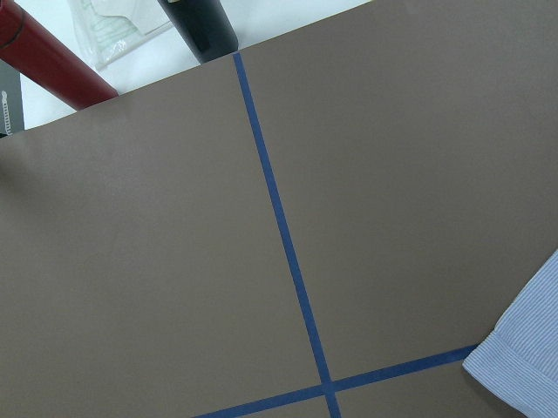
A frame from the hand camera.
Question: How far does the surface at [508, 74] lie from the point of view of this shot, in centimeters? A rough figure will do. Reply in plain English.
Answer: Relative to the camera, the surface at [508, 74] sits at a depth of 43 centimeters.

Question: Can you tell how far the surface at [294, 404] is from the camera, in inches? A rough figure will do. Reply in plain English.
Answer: Seen from the camera, the surface at [294, 404] lies at a depth of 16 inches.

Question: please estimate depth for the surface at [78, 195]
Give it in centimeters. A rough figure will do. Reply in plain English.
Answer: The camera is separated from the surface at [78, 195] by 50 centimeters.

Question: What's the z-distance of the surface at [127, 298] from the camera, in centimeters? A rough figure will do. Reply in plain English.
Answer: The surface at [127, 298] sits 46 centimeters from the camera.

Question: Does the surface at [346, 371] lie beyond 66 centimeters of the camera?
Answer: Nope.

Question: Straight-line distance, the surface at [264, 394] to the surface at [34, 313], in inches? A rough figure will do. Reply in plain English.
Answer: The actual distance between the surface at [264, 394] and the surface at [34, 313] is close to 11 inches.

